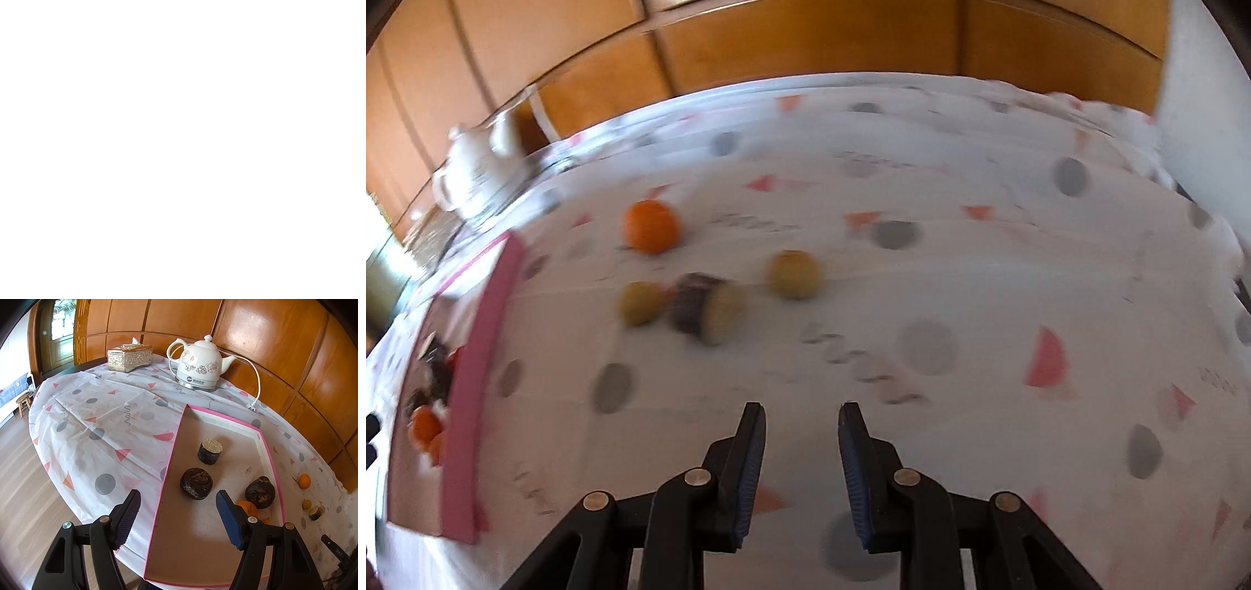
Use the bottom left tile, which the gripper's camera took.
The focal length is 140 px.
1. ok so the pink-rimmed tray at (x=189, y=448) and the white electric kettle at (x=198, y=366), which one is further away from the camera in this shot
The white electric kettle.
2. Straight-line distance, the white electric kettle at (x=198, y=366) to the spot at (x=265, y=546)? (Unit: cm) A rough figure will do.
43 centimetres.
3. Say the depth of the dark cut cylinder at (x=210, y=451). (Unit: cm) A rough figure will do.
20 centimetres.
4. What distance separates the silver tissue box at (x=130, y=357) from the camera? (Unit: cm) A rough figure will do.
39 centimetres.
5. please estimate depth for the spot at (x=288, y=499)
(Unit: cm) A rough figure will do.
21 centimetres.
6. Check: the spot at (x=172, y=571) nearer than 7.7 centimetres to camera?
No.
